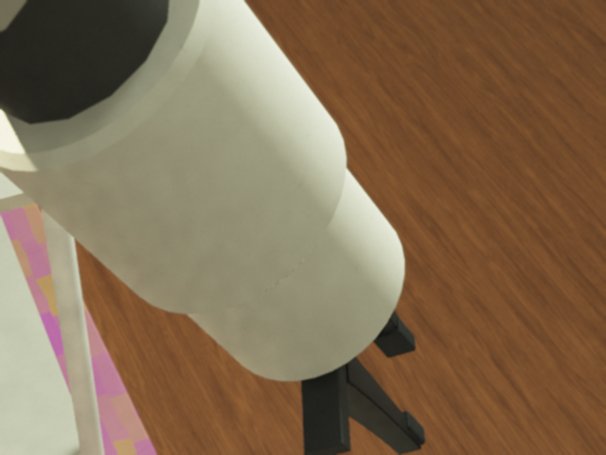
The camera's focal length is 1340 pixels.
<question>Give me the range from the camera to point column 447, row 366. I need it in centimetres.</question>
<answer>221 cm</answer>
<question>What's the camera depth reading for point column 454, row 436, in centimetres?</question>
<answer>210 cm</answer>
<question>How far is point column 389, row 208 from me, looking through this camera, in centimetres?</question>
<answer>248 cm</answer>
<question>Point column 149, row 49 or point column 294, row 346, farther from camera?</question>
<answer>Point column 294, row 346</answer>
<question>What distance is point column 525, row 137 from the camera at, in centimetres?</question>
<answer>263 cm</answer>
